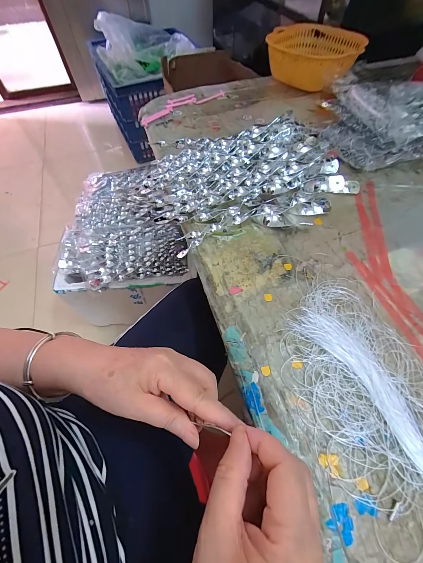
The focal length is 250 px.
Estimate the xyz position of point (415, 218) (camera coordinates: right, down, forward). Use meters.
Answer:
(0.350, -0.107, 0.433)

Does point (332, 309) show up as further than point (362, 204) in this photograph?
No

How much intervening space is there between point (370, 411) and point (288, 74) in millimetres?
886

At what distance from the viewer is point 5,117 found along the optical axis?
6.611ft

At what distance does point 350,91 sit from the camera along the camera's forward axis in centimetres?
50.3

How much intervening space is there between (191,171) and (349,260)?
0.300 m

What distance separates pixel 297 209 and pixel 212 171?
161 mm

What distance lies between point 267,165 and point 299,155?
0.067 metres

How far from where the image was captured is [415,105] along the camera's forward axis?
17.98 inches

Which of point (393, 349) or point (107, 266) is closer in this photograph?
point (393, 349)

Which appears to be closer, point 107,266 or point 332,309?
point 332,309

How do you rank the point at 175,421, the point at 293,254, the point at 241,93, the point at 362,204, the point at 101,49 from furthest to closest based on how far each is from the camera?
the point at 101,49 → the point at 241,93 → the point at 362,204 → the point at 293,254 → the point at 175,421

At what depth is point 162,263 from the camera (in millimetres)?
797

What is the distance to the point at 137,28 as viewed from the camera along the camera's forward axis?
5.111ft

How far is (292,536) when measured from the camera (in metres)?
0.126

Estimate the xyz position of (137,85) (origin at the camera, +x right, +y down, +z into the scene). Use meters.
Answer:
(-0.391, -1.037, 1.335)

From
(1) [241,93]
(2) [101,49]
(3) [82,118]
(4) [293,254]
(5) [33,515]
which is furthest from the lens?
(3) [82,118]

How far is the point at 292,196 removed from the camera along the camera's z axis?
422mm

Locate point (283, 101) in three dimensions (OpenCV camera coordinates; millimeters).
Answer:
(200, -500, 700)

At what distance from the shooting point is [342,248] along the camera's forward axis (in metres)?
0.397

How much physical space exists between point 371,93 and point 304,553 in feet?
2.136

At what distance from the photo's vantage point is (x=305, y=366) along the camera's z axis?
0.977ft

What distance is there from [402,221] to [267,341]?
333mm
